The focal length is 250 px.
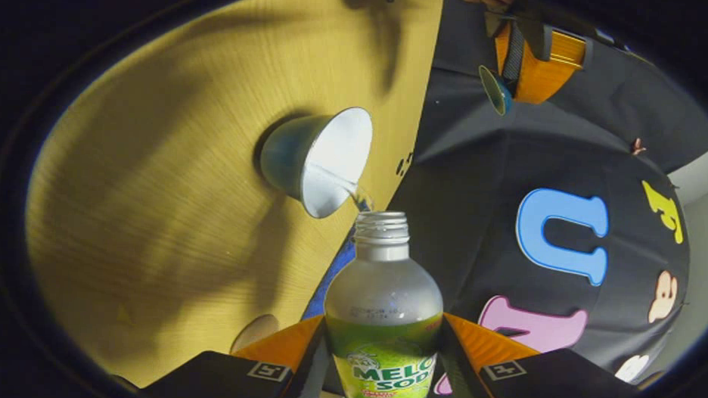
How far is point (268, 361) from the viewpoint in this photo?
0.256ft

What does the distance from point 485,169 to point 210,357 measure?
59.9 centimetres

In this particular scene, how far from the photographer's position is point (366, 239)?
11.8 cm

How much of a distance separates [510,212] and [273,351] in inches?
21.62

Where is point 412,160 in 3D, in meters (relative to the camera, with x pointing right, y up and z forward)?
(0.151, 0.117, 0.616)

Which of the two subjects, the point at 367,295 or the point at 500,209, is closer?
the point at 367,295

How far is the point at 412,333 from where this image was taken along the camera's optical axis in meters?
0.10

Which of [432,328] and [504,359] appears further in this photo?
[432,328]

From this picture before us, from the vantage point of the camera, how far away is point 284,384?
6.0 cm

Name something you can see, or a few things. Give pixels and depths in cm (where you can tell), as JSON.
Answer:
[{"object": "white-lined blue teacup", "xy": [318, 160]}, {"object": "bottle", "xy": [383, 318], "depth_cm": 9.7}, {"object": "table", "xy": [163, 175]}, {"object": "lid", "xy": [495, 90]}]

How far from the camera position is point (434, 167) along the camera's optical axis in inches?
23.29

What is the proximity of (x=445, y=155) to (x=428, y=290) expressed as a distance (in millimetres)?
541

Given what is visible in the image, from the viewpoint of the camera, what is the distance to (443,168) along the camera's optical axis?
0.58 m

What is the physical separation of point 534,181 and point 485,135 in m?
0.18

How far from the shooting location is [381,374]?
0.10 m

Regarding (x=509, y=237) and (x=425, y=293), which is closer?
(x=425, y=293)

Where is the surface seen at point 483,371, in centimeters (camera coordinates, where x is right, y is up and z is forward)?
(4.7, -7.2, 5.8)

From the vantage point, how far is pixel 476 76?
48.3cm
